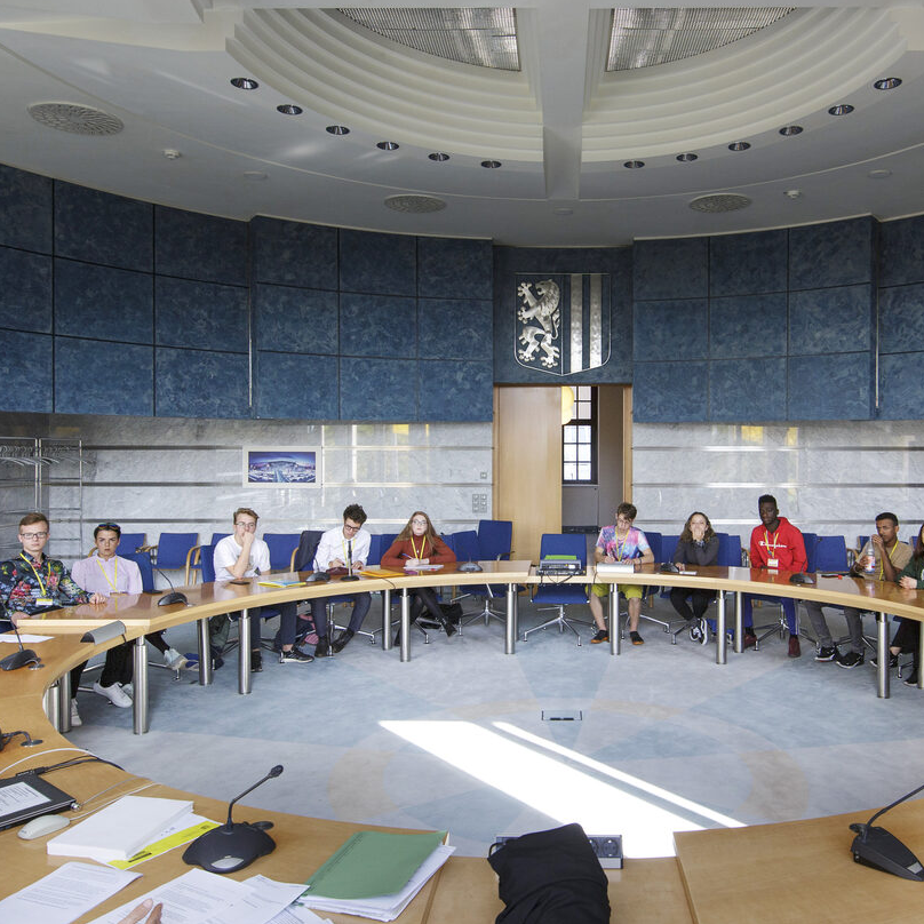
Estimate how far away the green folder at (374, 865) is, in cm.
191.3
